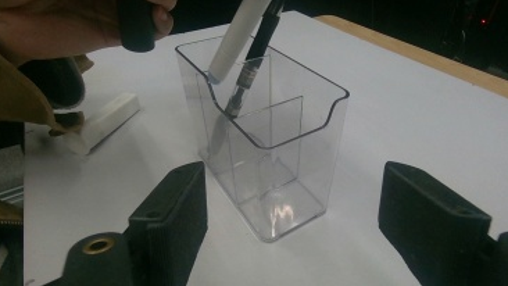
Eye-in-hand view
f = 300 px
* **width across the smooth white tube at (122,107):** 2.4 centimeters
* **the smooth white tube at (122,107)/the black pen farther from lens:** the smooth white tube
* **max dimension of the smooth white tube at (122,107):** 9.0 centimeters
